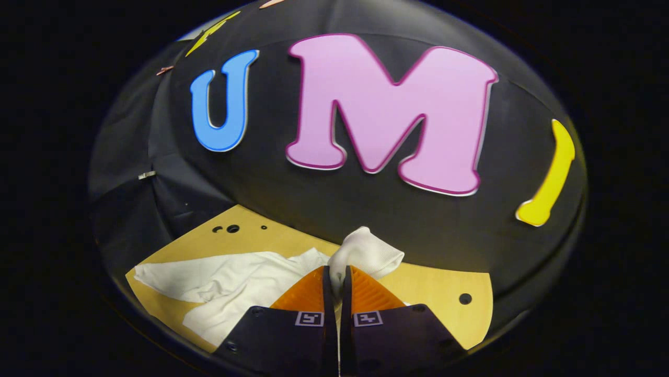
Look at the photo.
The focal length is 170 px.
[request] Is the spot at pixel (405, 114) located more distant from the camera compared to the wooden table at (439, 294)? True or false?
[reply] False
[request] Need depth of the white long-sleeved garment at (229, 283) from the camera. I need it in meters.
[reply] 0.318 meters
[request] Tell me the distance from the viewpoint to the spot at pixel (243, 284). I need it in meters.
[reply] 0.322 meters
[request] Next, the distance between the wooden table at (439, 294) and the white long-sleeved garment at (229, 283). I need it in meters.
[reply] 0.581 meters
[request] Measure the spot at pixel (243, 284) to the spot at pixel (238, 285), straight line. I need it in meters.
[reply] 0.018 meters
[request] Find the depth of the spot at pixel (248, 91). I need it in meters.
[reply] 0.260 meters
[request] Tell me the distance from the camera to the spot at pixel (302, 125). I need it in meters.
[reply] 0.271 meters
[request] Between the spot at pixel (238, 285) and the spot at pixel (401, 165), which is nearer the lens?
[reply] The spot at pixel (401, 165)
